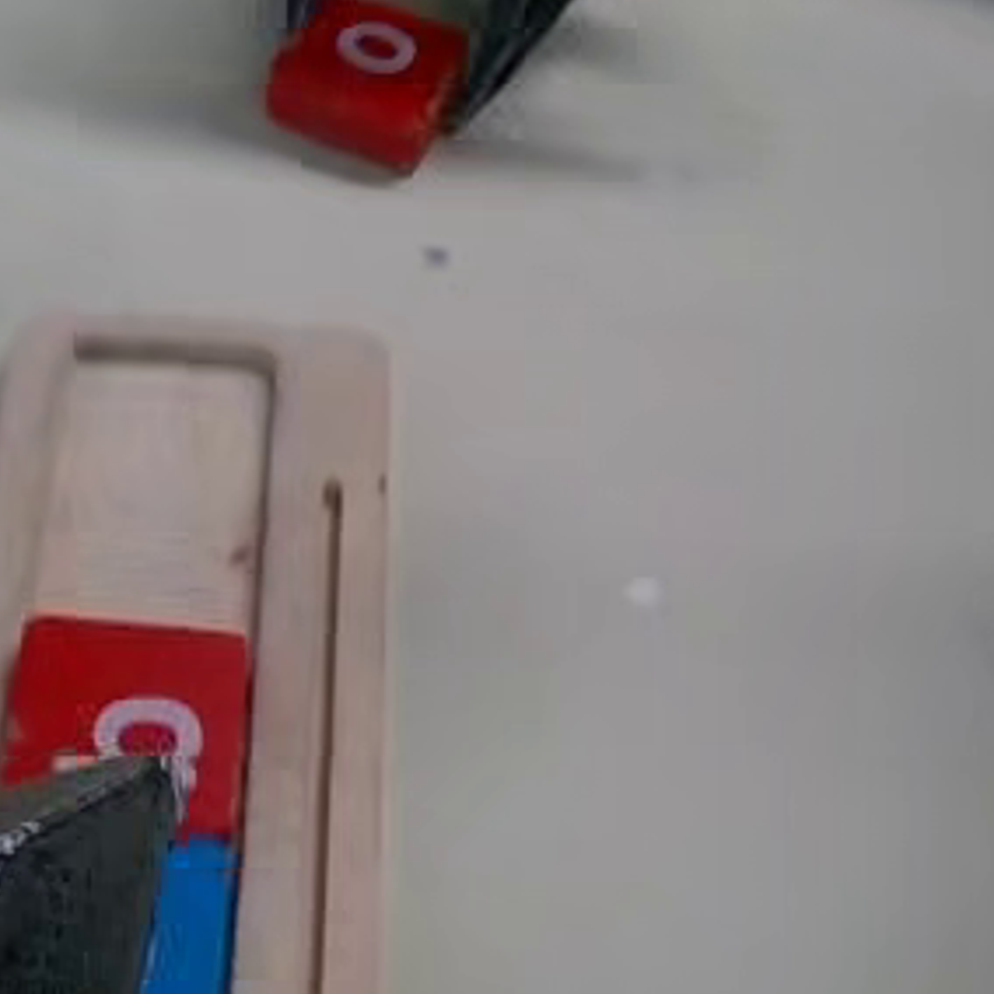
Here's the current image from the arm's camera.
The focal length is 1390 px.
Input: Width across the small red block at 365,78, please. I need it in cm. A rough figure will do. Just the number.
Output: 3
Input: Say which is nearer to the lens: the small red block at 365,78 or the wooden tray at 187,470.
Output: wooden tray
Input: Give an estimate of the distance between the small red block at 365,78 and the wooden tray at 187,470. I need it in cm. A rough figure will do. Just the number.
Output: 9
